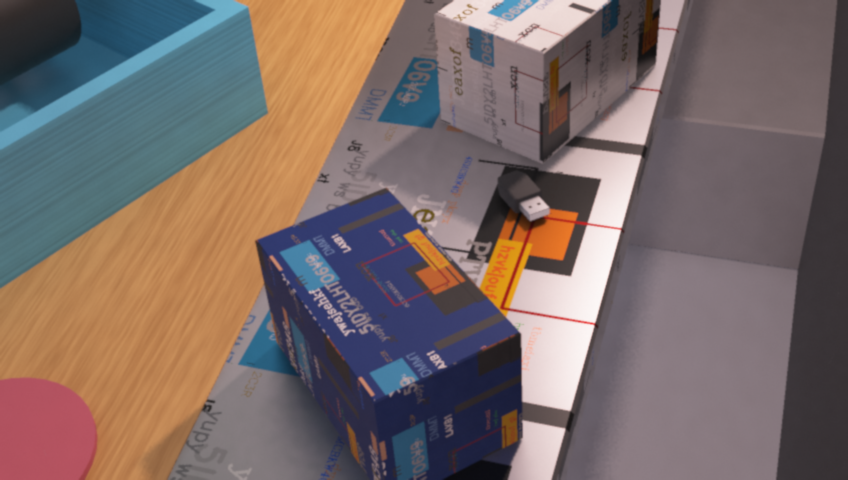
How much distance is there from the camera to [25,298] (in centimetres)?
60.4

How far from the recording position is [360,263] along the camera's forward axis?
508mm

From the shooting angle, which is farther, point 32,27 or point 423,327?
point 32,27

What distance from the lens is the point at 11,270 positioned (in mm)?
612

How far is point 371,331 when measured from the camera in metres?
0.48

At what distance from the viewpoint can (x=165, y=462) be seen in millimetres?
517

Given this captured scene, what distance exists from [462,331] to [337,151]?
9.48 inches

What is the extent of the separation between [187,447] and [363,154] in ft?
0.74

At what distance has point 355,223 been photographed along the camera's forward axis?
0.53 meters

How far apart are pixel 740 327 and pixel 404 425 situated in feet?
4.23

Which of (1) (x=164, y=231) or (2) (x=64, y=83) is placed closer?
(1) (x=164, y=231)

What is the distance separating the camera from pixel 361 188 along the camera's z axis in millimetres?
658

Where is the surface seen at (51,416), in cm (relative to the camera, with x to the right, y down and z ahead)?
(-17.3, 8.2, 53.6)

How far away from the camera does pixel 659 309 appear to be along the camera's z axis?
1.70m

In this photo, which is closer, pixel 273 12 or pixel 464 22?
pixel 464 22

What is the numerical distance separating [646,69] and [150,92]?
0.30 meters

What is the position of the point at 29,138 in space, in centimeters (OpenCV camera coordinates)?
(-20.1, -5.2, 58.8)
